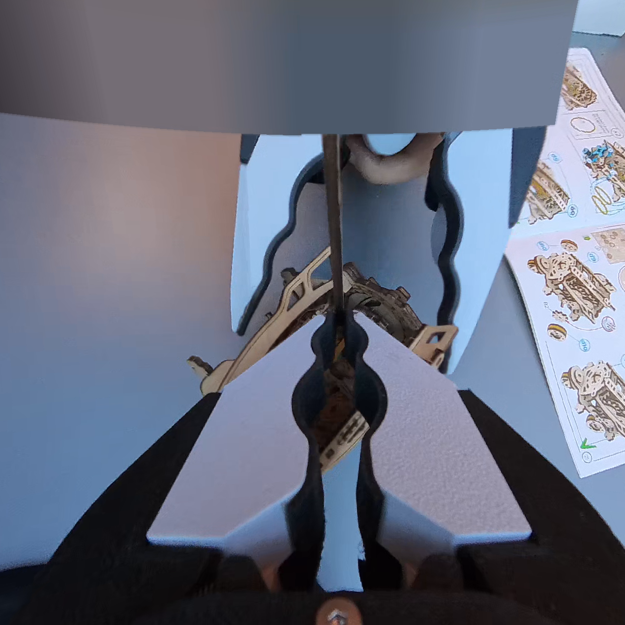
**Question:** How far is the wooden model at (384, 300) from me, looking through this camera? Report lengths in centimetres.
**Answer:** about 16.4 centimetres

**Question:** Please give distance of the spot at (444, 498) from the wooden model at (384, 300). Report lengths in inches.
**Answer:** about 4.1 inches

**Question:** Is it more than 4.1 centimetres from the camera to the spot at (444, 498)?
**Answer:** yep

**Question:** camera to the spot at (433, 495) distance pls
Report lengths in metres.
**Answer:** about 0.066 metres

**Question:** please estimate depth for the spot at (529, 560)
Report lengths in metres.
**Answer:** about 0.055 metres

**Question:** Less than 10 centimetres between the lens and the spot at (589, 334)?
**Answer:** nope

